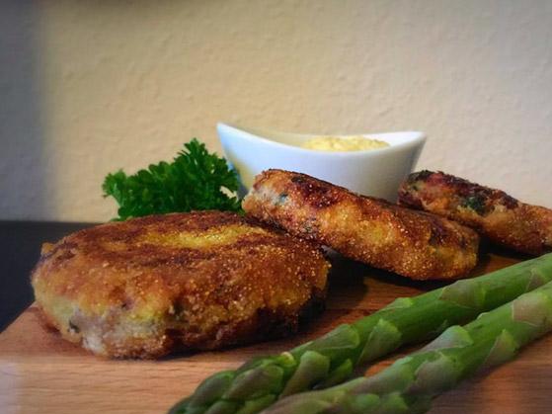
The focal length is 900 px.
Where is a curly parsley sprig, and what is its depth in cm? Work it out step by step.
Position in the image: (176, 185)
Edges: (104, 195), (238, 177)
Span in the image = √((238 − 104)² + (195 − 177)²) = 135 px
Physical span ≈ 5.2 cm
Distance = focal length × physical span / span in the image = 900 × 5.2 / 135 = 34.7 cm
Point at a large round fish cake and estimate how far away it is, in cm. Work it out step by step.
Position in the image: (177, 285)
Edges: (35, 290), (325, 276)
Span in the image = √((325 − 35)² + (290 − 276)²) = 290 px
Physical span ≈ 8.1 cm
Distance = focal length × physical span / span in the image = 900 × 8.1 / 290 = 25.1 cm
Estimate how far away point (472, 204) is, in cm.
30.6
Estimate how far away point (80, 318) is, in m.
0.241
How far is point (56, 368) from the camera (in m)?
0.237
